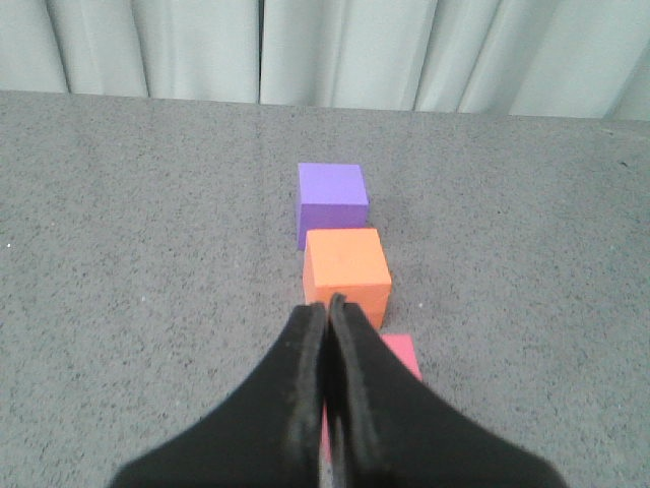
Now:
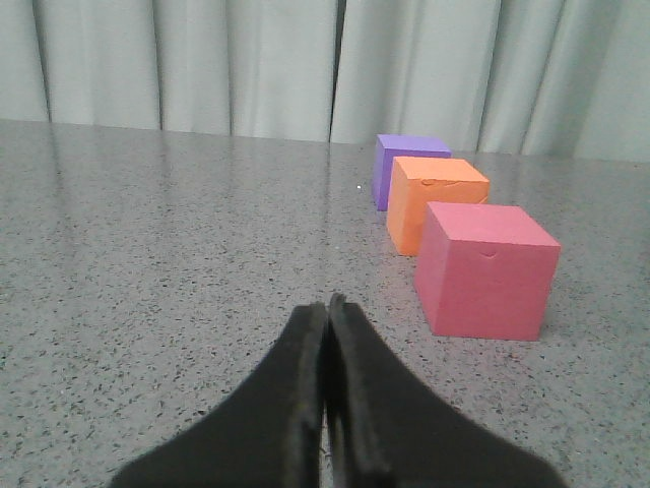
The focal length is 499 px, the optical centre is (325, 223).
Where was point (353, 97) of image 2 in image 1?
[282, 58]
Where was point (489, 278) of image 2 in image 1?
hidden
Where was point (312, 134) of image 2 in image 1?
[240, 94]
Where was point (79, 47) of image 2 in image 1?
out of view
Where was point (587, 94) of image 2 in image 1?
[531, 53]
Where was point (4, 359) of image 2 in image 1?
out of view
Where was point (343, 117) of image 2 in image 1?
[272, 78]
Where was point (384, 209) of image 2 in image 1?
[304, 244]
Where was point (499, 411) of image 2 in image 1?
out of view
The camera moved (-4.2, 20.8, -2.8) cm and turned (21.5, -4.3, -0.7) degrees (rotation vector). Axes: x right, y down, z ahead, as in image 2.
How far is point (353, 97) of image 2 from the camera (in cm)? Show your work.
Match in image 1: (282, 58)
Lens distortion: small
Without the rotation = (282, 58) rotated by (-21.5, 4.3, 0.7) degrees = (322, 251)
Shift in y = 251 − 97 = 154 px
Pixels from centre = 251 − 223 = 28 px
Depth = (focal length × move down − pixels from centre × move ahead) / shift = (499 × 20.8 − 28 × (-2.8)) / 154 = (10379.2 − (-78.4)) / 154 = 10457.6 / 154 = 67.9 cm
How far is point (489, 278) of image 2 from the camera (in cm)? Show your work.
Match in image 1: hidden, so can't triangulate
Estimated depth ≈ 27.2 cm
